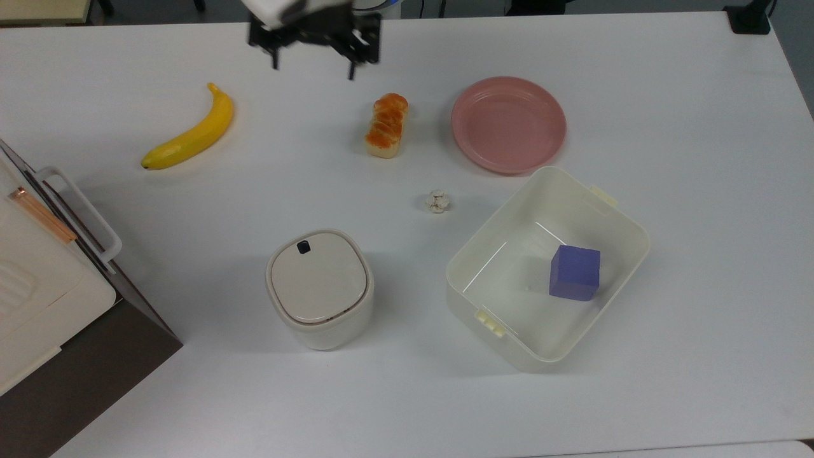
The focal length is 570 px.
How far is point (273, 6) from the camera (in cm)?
49.9
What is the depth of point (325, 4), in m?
0.551
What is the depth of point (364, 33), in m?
0.632
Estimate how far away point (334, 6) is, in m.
0.556
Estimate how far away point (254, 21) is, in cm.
61.5
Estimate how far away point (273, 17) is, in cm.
51.0
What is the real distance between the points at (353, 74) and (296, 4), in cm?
19.1
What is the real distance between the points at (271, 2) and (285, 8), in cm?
1.8
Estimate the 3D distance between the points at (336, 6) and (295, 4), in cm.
5.6
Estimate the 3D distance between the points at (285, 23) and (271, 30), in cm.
4.8
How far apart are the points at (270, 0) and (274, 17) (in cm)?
1.7
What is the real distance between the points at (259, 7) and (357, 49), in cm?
18.7
